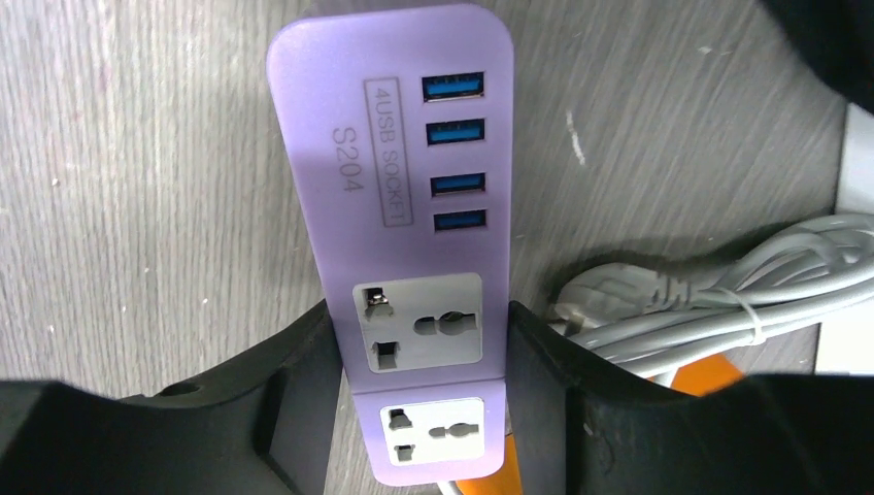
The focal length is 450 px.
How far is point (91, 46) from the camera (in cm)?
11.5
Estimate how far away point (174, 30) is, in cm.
11.8
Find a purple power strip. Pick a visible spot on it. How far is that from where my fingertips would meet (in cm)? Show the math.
Where the fingertips would meet: at (422, 307), depth ≈ 14.9 cm
Purple power strip: at (356, 64), depth ≈ 8.4 cm
Forward = object depth - fingertip depth = 8.4 - 14.9 = -6.5 cm
Right of the fingertips ≈ -1.1 cm
Down from the fingertips ≈ -5.3 cm
Straight-line distance = √(forward² + right² + down²) = √((-6.5)² + (-1.1)² + (-5.3)²) = 8.5 cm
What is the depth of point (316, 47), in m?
0.082
